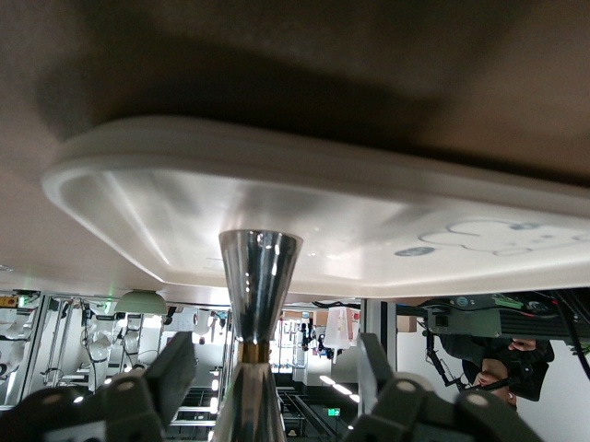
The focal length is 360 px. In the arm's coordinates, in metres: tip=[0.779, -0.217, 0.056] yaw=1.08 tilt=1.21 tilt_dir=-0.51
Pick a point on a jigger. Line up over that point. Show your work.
Jigger: pixel (259, 257)
Where the gripper would land: (277, 317)
Gap right in the image: about -0.008 m
Gap up in the image: about 0.021 m
Image right, in the arm's axes = (cos(yaw), sin(yaw)) = (cos(1.08), sin(1.08)) = (0.471, 0.882)
Image up, in the arm's axes = (-sin(yaw), cos(yaw)) = (-0.882, 0.471)
Move = gap right * image right + gap up * image up = -0.008 * (0.471, 0.882) + 0.021 * (-0.882, 0.471) = (-0.022, 0.003) m
Goal = tip + move = (0.779, -0.217) + (-0.022, 0.003) = (0.757, -0.214) m
Distance to move = sqrt((-0.022)^2 + 0.003^2) = 0.022 m
Already lined up (within 0.02 m)? 0.022 >= 0.02, so no
